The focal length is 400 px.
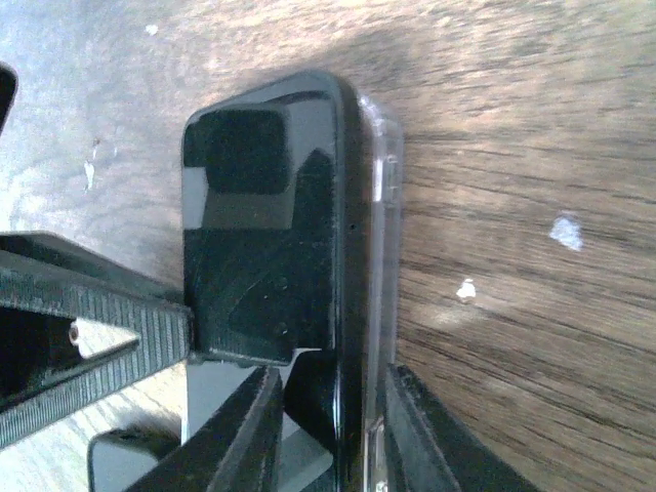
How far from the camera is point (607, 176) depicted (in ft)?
0.239

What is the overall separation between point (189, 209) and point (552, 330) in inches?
4.21

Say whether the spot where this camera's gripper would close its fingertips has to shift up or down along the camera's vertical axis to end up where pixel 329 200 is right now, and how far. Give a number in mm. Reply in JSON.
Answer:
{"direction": "up", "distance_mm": 45}

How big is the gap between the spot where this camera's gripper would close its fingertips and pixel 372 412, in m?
0.011

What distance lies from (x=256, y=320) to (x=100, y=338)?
0.144 meters

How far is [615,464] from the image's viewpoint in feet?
0.237

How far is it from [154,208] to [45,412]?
0.087 meters

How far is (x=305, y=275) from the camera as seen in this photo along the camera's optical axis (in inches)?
3.76

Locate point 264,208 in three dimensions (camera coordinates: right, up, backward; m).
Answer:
(-0.016, 0.010, -0.105)

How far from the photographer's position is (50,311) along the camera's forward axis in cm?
11.2

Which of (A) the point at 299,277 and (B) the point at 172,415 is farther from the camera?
(B) the point at 172,415

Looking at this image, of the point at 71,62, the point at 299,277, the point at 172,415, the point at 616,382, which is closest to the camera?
the point at 616,382

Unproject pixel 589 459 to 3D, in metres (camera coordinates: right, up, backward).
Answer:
(0.050, -0.040, -0.075)

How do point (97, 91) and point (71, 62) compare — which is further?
point (71, 62)

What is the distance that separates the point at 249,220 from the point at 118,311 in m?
0.049

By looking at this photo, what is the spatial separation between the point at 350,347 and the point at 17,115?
0.338 metres

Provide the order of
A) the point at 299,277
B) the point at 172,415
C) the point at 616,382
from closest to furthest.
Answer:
the point at 616,382 → the point at 299,277 → the point at 172,415

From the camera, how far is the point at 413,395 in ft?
0.261

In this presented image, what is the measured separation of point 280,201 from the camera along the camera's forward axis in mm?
101

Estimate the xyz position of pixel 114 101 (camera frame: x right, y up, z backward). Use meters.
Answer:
(-0.105, 0.072, -0.197)

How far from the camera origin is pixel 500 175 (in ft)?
0.277

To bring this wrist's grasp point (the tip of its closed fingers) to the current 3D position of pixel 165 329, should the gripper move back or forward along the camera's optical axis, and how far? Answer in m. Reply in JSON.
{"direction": "forward", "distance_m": 0.027}

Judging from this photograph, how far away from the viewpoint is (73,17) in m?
0.230

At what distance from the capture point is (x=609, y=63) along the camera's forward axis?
0.238 feet

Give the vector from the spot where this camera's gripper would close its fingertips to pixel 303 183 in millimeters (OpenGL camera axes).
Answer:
(-7, 49, -1)

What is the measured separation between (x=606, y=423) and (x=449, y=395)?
0.030 metres

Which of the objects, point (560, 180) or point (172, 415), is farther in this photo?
point (172, 415)
